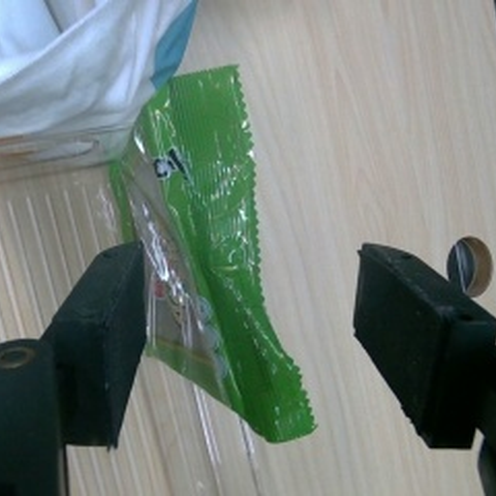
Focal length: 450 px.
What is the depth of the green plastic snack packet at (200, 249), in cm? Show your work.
Actual span: about 10.4 cm
Opposite edges: (165, 88), (236, 413)
Apparent span = sqrt((236 - 165)^2 + (413 - 88)^2) = 333 px
Distance = focal length * actual span / apparent span = 450 * 10.4 / 333 = 14.1 cm
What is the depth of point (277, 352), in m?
0.133
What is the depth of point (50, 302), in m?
0.258
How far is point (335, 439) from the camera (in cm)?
31.7
